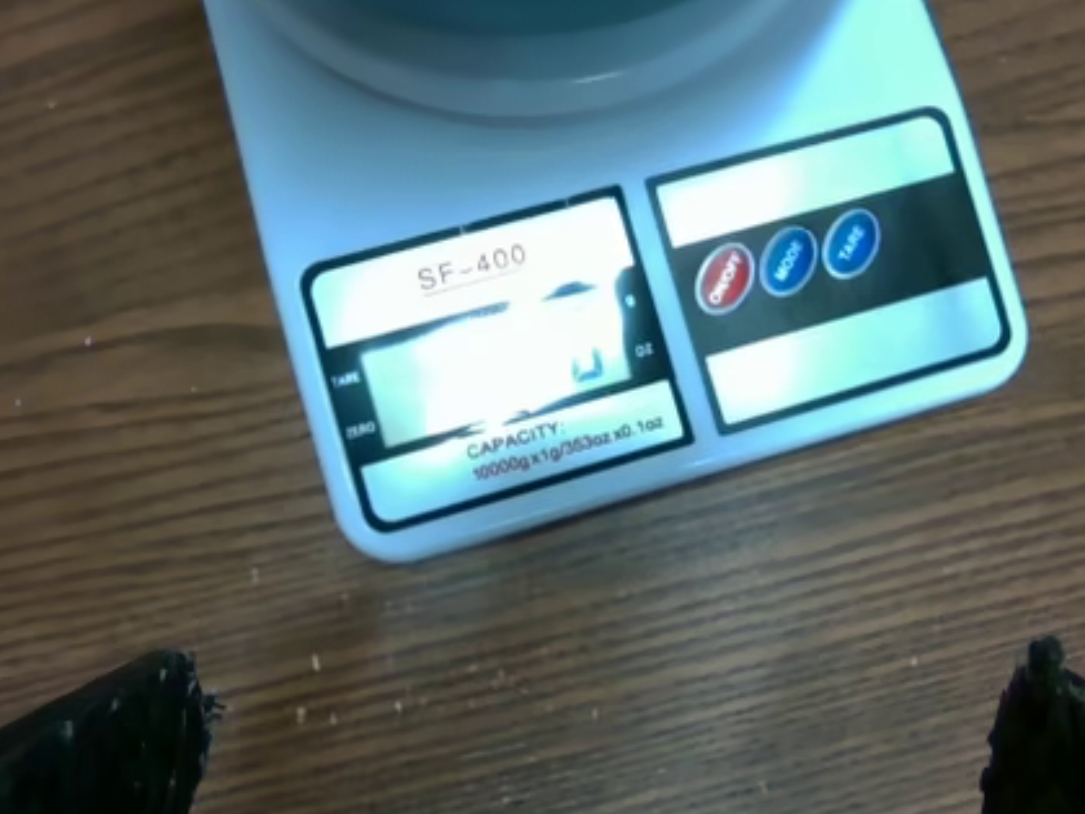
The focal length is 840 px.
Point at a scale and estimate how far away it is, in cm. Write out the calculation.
Pixel: (639, 264)
Edges: (268, 260), (952, 80)
Size in the image = sqrt((952 - 268)^2 + (260 - 80)^2) = 707 px
Real size: about 15.1 cm
Distance = focal length * real size / size in the image = 840 * 15.1 / 707 = 17.9 cm
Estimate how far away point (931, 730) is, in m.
0.181
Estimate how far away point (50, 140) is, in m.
0.194
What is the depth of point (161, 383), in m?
0.185
